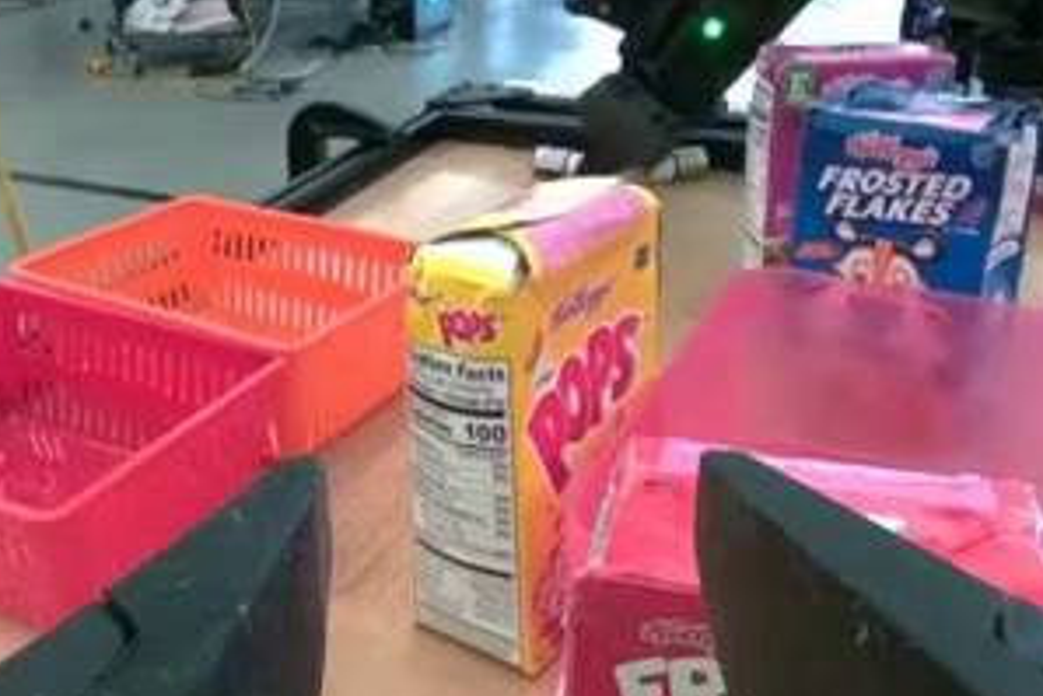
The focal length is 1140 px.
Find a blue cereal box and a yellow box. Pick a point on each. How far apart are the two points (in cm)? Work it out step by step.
Blue cereal box: at (918, 176), depth ≈ 39.1 cm
Yellow box: at (526, 285), depth ≈ 27.4 cm
Gap across the image ≈ 15.4 cm
Depth gap = 39.1 - 27.4 = 11.7 cm
Straight-line distance = sqrt(gap across the image^2 + depth gap^2) = sqrt(15.4^2 + 11.7^2) = 19.3 cm
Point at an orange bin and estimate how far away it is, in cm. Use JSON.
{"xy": [288, 281], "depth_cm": 50.8}
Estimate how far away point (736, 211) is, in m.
0.647
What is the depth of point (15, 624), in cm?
34.1
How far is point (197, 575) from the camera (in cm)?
7.9
